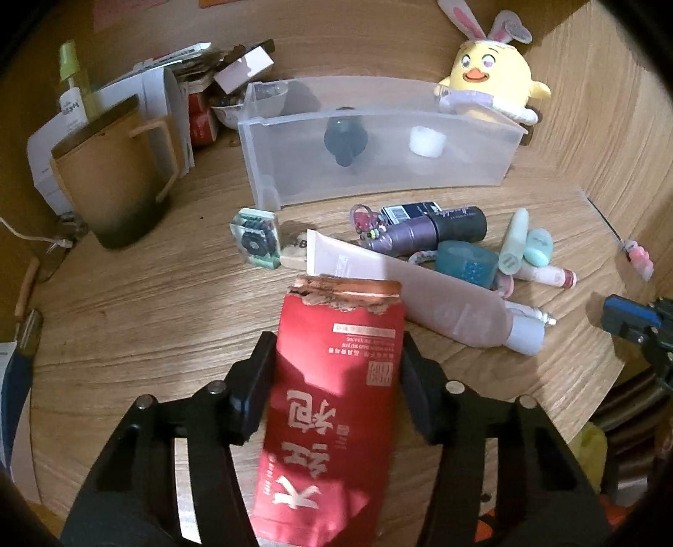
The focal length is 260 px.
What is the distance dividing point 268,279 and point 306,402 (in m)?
0.08

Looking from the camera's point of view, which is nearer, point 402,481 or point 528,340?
point 402,481

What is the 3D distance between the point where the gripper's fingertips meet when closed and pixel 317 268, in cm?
4.0

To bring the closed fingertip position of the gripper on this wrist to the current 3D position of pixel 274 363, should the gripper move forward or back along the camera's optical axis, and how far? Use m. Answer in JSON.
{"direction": "back", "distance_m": 0.029}

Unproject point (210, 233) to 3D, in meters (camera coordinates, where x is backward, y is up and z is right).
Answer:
(-0.182, 0.030, -0.097)

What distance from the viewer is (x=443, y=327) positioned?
0.420ft

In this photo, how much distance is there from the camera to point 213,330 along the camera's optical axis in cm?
13.3

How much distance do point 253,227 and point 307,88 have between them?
214 mm

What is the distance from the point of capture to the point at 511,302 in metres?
0.13

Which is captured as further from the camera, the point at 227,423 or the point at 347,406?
the point at 347,406

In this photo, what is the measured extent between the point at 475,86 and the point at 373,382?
0.42 metres

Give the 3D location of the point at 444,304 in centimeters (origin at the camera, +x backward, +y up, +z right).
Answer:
(-12.4, -1.6, 5.6)

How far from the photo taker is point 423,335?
0.433 ft

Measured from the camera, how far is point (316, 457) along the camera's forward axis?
8.3 centimetres

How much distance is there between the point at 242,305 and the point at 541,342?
0.571 feet

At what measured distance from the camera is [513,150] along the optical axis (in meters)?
0.20

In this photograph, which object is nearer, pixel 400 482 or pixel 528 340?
pixel 400 482

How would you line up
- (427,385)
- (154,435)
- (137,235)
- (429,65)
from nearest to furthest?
(154,435), (427,385), (137,235), (429,65)

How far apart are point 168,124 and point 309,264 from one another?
0.482 ft

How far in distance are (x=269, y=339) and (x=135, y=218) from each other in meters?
0.17

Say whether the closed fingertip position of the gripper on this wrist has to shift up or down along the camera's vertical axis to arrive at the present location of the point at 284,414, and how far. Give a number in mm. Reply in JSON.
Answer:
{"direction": "down", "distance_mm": 23}

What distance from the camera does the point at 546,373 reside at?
4.33 inches

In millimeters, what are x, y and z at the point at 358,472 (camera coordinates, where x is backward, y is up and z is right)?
(-79, -79, 9)

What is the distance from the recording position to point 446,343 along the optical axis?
12.9 cm

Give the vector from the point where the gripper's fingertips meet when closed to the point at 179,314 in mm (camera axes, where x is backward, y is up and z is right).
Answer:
(-8, 8, -97)

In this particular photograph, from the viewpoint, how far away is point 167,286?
15.1 cm

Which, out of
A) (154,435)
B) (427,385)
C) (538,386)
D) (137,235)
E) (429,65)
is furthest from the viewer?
(429,65)
